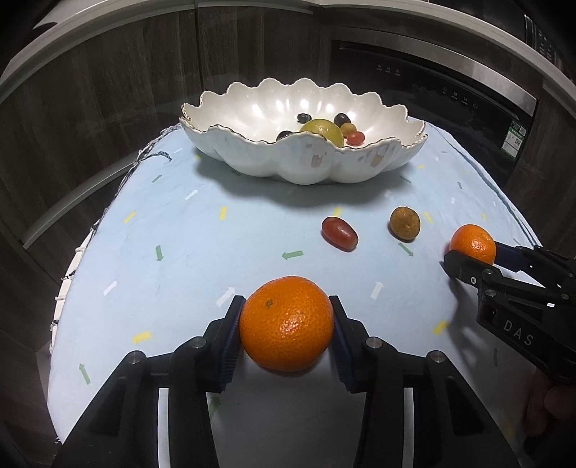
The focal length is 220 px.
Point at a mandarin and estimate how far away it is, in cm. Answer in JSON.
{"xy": [287, 320], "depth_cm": 8.6}
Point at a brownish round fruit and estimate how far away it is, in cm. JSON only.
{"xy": [405, 221], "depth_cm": 15.4}
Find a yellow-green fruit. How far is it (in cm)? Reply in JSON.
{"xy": [323, 127], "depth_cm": 18.7}
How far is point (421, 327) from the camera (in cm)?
11.6
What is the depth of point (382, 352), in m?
0.07
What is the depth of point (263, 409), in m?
0.09
